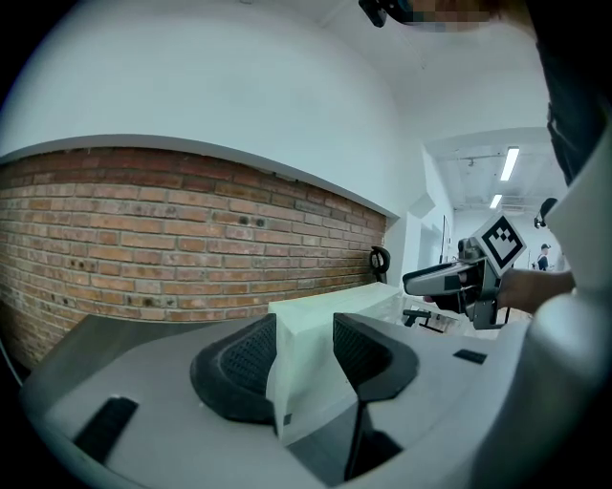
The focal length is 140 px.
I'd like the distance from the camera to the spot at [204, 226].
approximately 49 cm
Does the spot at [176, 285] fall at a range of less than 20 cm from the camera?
no
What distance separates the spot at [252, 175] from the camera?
approximately 58 cm
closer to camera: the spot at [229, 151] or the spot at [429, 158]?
the spot at [229, 151]
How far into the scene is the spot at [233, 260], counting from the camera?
approximately 56 cm
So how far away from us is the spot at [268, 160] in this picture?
approximately 49 cm
